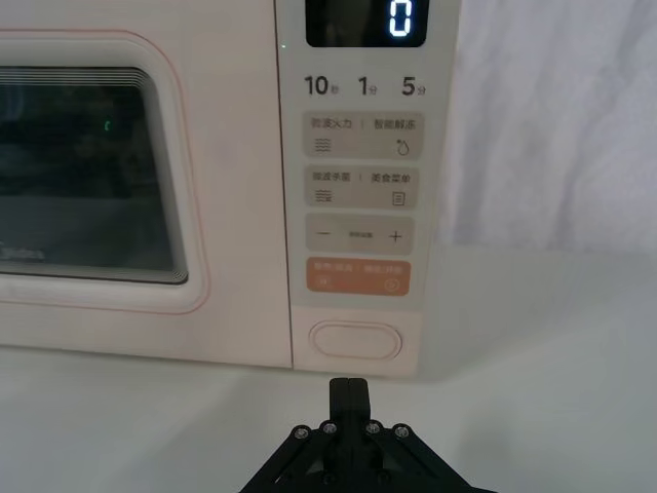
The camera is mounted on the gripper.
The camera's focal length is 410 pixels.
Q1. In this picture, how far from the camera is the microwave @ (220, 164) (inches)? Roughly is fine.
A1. about 8in

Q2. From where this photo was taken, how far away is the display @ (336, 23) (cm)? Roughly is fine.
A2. about 17cm

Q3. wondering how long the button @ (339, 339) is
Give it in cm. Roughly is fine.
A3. about 6cm

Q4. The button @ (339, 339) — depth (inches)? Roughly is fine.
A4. about 10in

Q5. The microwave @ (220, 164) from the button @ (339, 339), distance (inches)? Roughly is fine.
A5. about 5in

